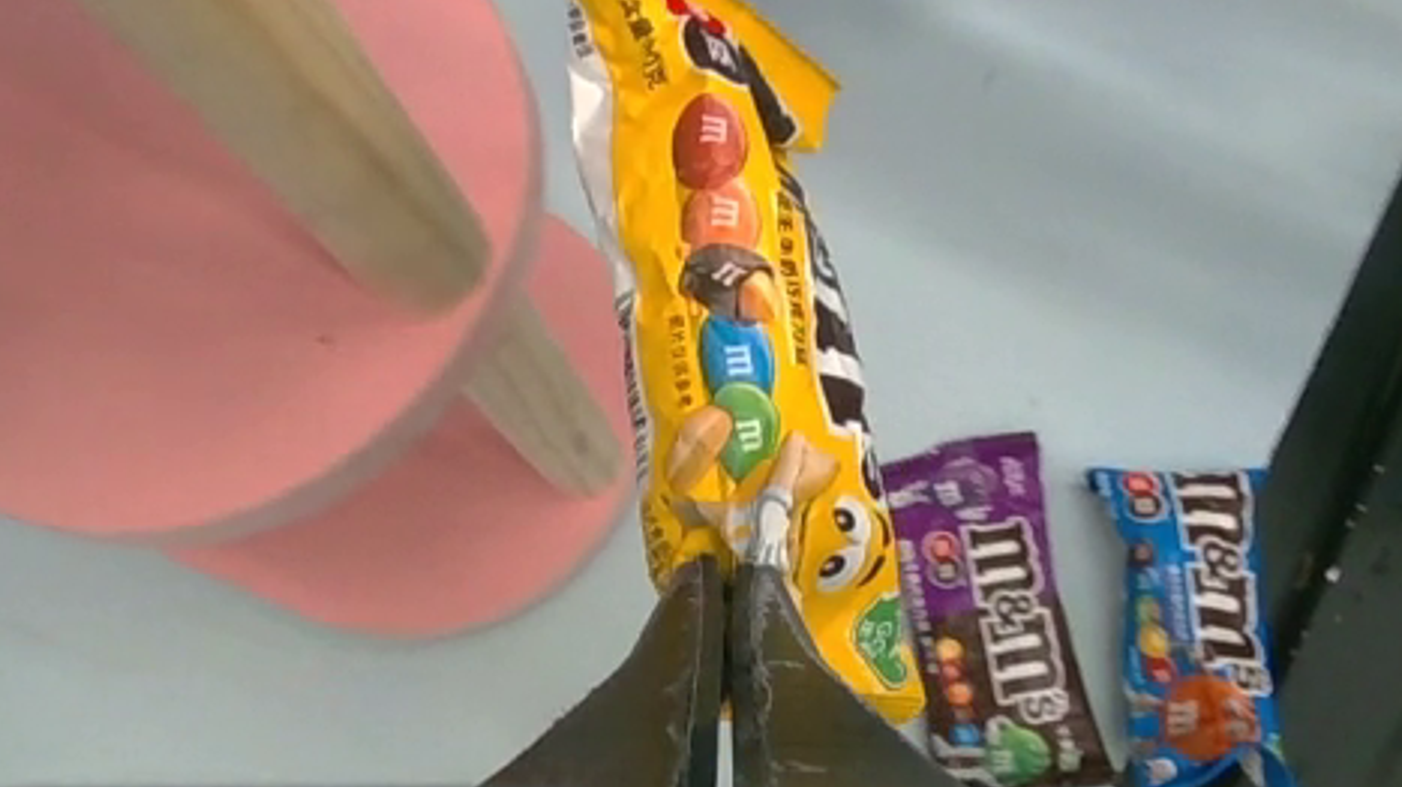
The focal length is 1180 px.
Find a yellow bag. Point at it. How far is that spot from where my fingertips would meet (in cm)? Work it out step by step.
Where the fingertips would meet: pixel (728, 578), depth: about 14.9 cm
Yellow bag: pixel (694, 97), depth: about 17.0 cm
Forward = object depth - fingertip depth = 17.0 - 14.9 = 2.1 cm
Right of the fingertips: about -0.5 cm
Down from the fingertips: about -6.7 cm
Straight-line distance = sqrt(forward^2 + right^2 + down^2) = sqrt(2.1^2 + (-0.5)^2 + (-6.7)^2) = 7.0 cm
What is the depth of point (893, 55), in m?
0.496
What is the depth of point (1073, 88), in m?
0.484
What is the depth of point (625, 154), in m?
0.169
